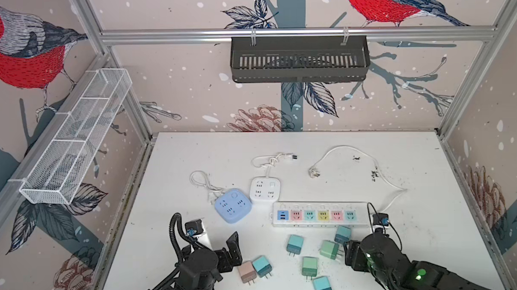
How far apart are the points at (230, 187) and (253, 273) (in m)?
0.32
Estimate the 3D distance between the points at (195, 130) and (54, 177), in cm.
60.3
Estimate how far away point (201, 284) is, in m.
0.60
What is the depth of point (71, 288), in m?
0.84
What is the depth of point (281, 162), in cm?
113.7
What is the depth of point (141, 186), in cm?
109.0
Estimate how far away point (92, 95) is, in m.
0.89
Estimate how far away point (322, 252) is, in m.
0.90
